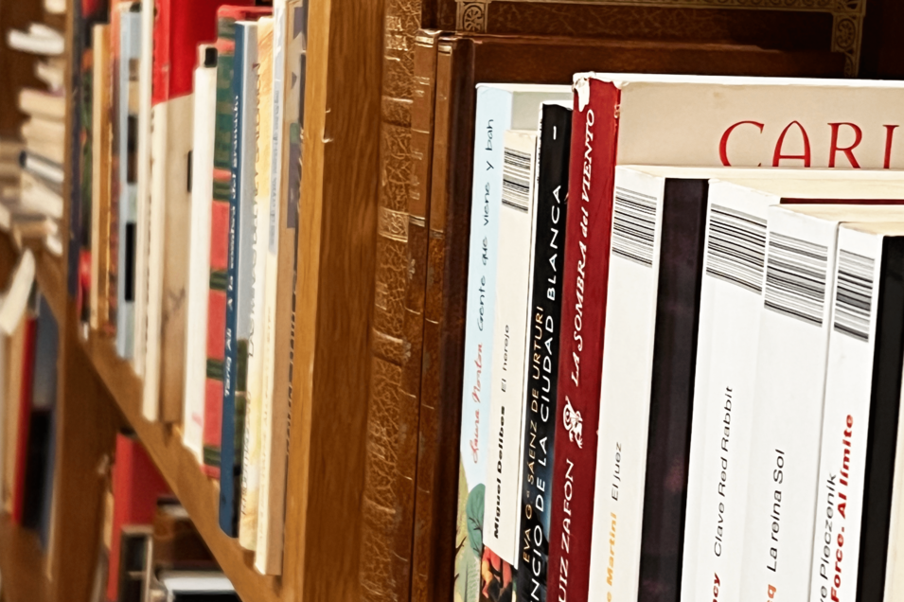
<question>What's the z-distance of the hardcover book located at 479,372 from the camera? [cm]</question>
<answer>76.3</answer>
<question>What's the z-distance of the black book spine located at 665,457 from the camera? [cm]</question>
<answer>65.0</answer>
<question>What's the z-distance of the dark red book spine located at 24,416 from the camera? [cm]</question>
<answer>198.9</answer>
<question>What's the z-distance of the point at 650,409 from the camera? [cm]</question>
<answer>65.1</answer>
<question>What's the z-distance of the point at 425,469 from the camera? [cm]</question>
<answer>79.4</answer>
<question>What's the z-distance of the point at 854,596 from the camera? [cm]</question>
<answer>58.0</answer>
